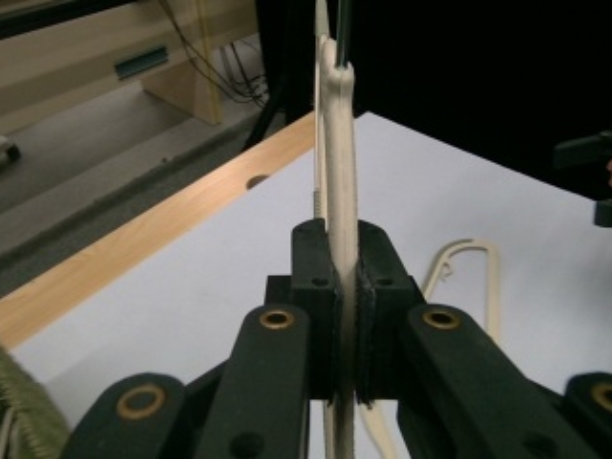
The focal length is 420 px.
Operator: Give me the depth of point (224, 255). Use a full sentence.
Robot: From where the picture was taken, point (224, 255) is about 501 millimeters away.
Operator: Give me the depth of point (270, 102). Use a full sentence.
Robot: From where the picture was taken, point (270, 102) is about 1600 millimeters away.
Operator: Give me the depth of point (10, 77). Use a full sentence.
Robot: From where the picture was taken, point (10, 77) is about 1175 millimeters away.
